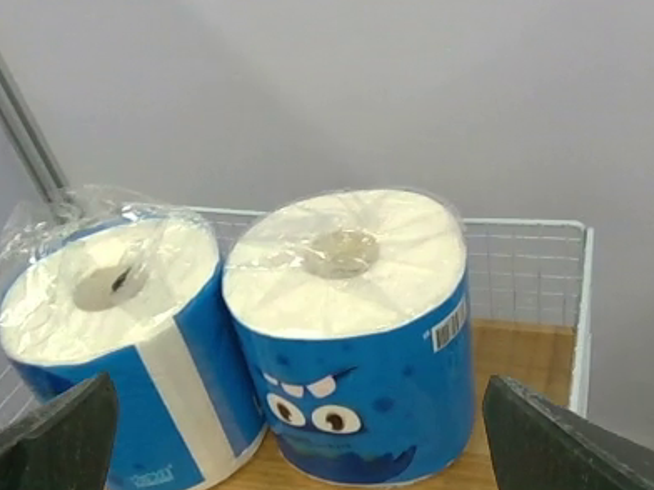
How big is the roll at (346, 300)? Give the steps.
Real span ≈ 13.8 cm
Opposite edges: (340, 193), (358, 484)
Apparent span = √((358 − 340)² + (484 − 193)²) = 292 px
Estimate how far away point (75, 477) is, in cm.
12.2
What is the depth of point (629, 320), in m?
0.650
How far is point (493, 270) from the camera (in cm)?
64.2
